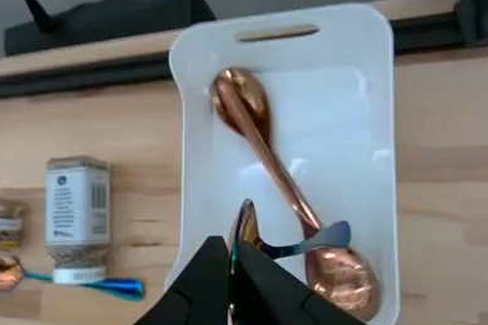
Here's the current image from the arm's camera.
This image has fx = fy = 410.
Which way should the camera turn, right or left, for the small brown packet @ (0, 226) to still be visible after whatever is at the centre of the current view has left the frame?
Left.

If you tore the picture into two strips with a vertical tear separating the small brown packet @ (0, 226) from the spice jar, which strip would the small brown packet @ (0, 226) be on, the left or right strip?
Left.

